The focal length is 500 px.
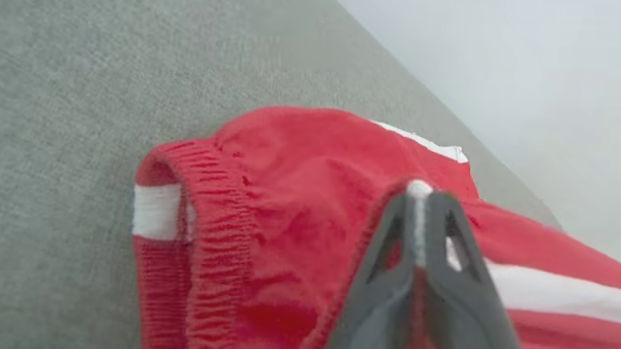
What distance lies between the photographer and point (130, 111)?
0.20 m

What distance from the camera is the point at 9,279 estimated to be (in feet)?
0.49

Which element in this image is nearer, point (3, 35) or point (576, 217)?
point (3, 35)

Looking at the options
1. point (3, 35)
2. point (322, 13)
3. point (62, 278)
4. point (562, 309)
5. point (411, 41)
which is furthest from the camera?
point (411, 41)

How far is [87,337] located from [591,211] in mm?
1008

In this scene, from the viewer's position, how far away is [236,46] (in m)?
0.27

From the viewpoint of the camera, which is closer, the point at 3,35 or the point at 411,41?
the point at 3,35

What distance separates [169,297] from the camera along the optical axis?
0.582 feet

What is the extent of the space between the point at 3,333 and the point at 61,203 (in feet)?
0.14

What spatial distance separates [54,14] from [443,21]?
529mm

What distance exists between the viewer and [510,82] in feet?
2.29

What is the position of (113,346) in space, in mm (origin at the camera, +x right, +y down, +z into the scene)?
(-60, 53, 162)

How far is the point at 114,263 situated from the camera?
17.4 cm

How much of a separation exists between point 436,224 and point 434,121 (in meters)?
0.40

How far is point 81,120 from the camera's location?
0.610 ft

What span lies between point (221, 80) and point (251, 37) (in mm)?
49

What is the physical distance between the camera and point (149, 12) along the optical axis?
234mm

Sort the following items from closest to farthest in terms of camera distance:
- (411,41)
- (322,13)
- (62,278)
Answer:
(62,278) < (322,13) < (411,41)

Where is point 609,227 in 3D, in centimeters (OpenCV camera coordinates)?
(65.8, 11.6, 97.0)

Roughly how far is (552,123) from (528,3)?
0.776 feet

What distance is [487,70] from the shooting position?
0.68 meters

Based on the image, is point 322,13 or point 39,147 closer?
point 39,147

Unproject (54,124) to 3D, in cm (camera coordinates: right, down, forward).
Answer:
(-8.2, -1.6, 17.9)
